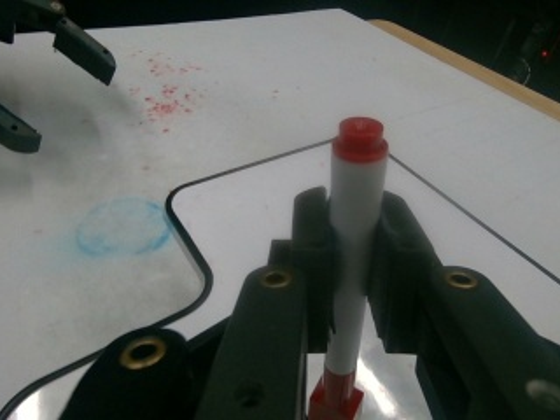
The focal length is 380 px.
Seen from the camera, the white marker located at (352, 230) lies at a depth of eight centimetres.
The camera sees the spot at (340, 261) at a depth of nine centimetres.
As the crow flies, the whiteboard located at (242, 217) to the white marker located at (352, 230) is fourteen centimetres.
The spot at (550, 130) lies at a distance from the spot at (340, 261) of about thirty-five centimetres.
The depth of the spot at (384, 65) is forty-one centimetres.
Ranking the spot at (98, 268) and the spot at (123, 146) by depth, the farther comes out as the spot at (123, 146).
